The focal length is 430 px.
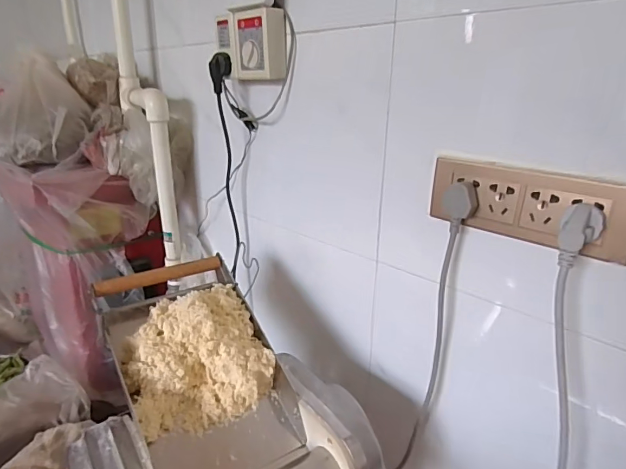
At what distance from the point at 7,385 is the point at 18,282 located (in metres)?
0.441

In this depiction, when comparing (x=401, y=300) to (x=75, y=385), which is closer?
(x=401, y=300)

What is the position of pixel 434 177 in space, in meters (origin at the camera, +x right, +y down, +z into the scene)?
(0.140, -0.066, 0.502)

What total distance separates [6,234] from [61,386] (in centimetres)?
58.4

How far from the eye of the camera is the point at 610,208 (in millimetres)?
395

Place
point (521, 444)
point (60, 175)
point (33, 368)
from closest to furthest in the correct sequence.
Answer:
1. point (521, 444)
2. point (60, 175)
3. point (33, 368)

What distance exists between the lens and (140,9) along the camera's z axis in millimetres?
884

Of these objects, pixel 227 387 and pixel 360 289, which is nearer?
pixel 227 387

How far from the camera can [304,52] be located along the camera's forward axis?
616mm

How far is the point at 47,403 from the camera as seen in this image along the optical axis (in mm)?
823

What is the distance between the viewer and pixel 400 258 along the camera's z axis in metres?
0.569

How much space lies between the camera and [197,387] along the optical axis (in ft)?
1.746

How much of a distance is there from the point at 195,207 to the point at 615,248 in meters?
0.762

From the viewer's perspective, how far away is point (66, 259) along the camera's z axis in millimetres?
849

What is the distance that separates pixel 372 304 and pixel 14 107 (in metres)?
0.731

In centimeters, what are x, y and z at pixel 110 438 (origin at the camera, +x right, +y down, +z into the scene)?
(-22.5, 22.7, 46.6)

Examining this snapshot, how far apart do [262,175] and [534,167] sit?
1.423 feet

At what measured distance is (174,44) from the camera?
85.9cm

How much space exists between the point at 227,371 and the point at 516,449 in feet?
1.449

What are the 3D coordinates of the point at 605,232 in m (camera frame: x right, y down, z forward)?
(0.263, -0.002, 0.402)

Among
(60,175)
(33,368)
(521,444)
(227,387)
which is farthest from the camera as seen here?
(33,368)

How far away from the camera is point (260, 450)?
52.0 centimetres

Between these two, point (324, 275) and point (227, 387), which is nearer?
point (227, 387)
